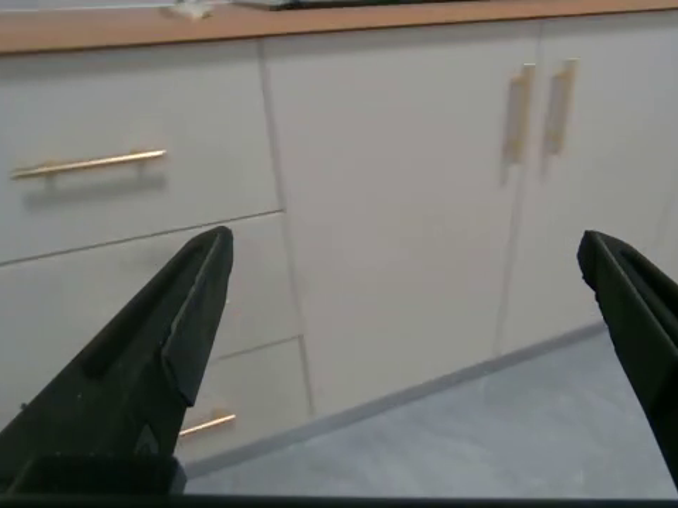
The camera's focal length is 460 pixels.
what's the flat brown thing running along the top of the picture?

it's a countertop.

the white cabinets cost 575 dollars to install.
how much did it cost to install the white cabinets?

they cost 575 dollars to install.

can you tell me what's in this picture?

it shows white cabinets and drawers with gold handles under a brown countertop, above a grey floor, with two dark gripper fingers at the sides.

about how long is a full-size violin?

about 60 cm

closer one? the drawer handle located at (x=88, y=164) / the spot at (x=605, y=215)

drawer handle located at (x=88, y=164)

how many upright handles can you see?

there are two upright handles.

